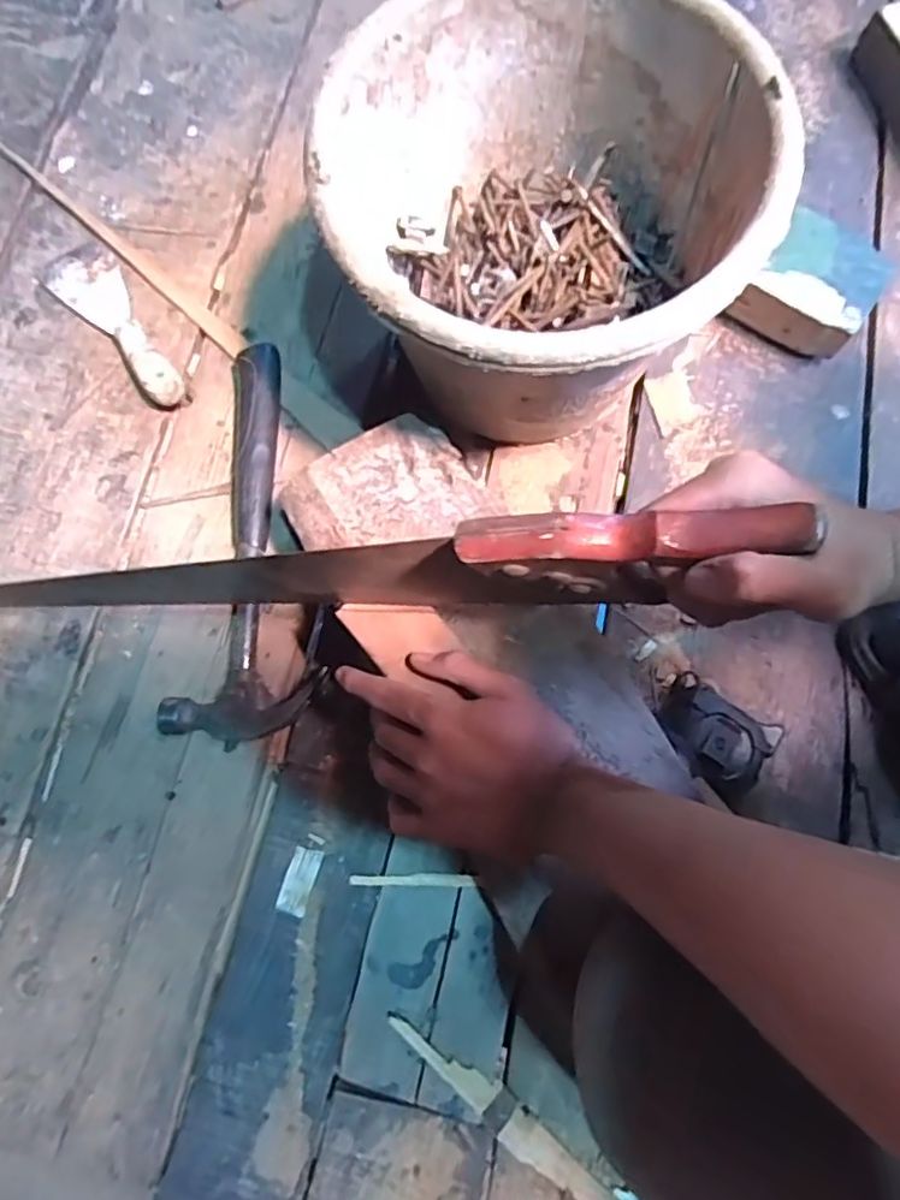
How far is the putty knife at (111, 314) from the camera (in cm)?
58.3
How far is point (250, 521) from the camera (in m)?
0.52
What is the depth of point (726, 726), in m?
0.47
